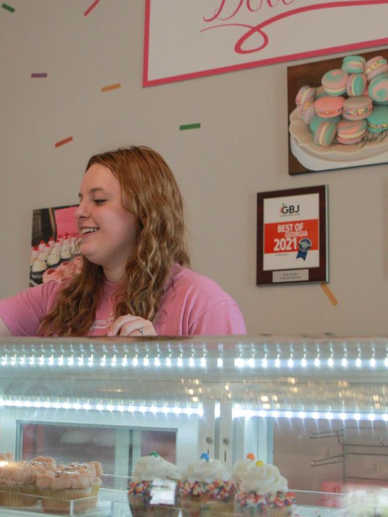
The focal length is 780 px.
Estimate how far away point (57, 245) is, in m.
3.613
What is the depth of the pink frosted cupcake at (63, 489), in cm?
133.4
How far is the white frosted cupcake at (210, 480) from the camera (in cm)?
124.8
